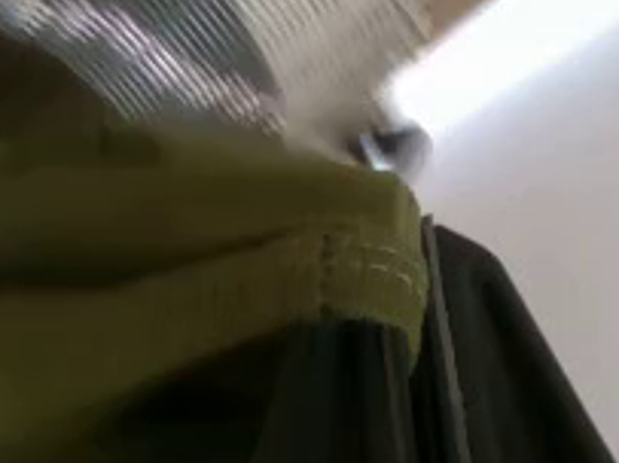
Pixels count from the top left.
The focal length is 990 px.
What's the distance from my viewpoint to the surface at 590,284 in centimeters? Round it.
85 cm
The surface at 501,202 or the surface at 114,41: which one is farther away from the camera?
the surface at 501,202
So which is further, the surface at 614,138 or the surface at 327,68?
the surface at 614,138
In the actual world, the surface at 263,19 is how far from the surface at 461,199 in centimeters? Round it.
30 cm
